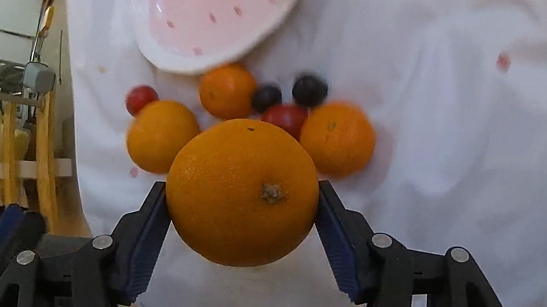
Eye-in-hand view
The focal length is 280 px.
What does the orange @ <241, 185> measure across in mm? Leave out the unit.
58

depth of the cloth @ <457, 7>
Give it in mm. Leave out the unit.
136

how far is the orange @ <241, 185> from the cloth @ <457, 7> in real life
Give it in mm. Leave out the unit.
176

